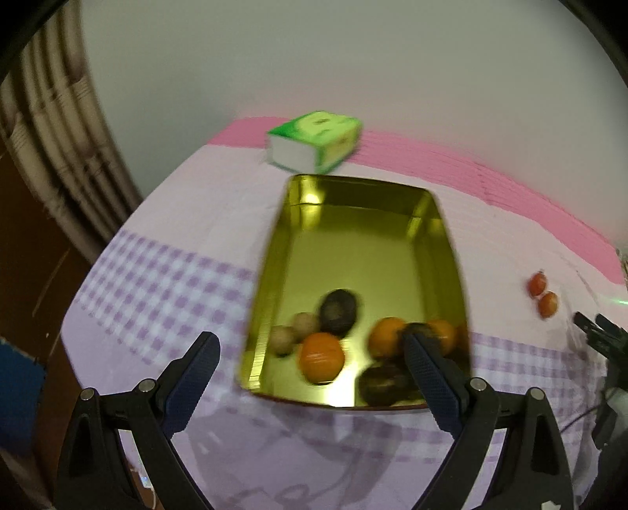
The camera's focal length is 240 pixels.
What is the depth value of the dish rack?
no dish rack in view
Where in the image do you see the green tissue box, and how far from the camera (in centimetres)?
(314, 142), 29.6 centimetres
Where in the image do you see the gold tray, and how far from the camera (in centimetres)?
(365, 219), 29.2 centimetres
Can you tell how far the spot at pixel (233, 369) is from the camera?
19.3 centimetres
In three-dimensional space, how far apart are the spot at pixel (360, 389) and the spot at pixel (353, 234)?
17.0 centimetres
